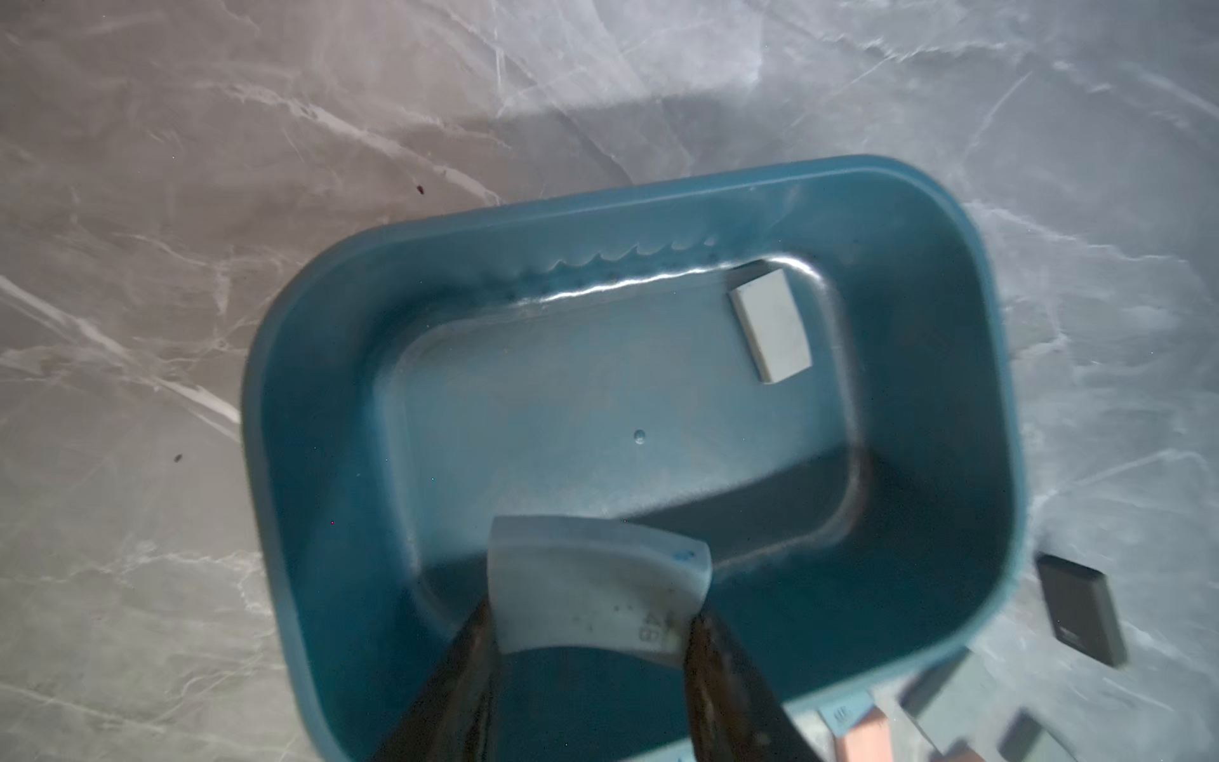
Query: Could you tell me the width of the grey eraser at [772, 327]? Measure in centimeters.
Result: ~2.7 cm
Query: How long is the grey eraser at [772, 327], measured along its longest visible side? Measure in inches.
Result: ~1.8 in
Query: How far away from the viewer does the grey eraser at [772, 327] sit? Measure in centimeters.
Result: ~19.4 cm
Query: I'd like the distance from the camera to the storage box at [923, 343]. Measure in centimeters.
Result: ~17.5 cm
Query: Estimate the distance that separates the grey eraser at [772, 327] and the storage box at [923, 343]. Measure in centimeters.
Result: ~5.8 cm
